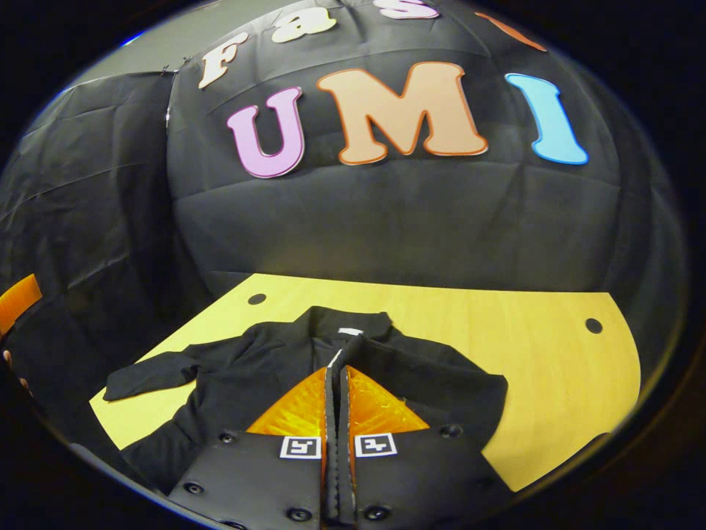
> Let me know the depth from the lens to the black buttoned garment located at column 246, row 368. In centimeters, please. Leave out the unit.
36
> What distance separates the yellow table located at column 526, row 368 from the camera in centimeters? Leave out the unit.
29
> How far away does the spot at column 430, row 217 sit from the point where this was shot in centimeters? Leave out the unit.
55
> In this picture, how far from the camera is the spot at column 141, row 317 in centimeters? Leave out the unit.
69
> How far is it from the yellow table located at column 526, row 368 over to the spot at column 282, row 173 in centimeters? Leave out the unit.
77
